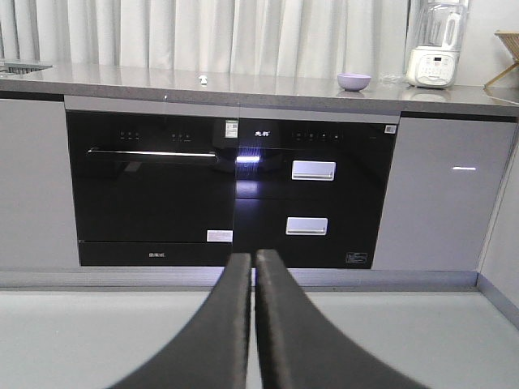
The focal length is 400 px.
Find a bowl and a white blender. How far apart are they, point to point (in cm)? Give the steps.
Bowl: pixel (352, 81), depth ≈ 153.5 cm
White blender: pixel (435, 54), depth ≈ 175.4 cm
Difference across the image ≈ 44.2 cm
Depth difference = 175.4 − 153.5 = 21.9 cm
Distance = √(difference across the image² + depth difference²) = √(44.2² + 21.9²) = 49.3 cm
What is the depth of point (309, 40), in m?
1.97
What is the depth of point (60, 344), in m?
1.33
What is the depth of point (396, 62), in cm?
202.1
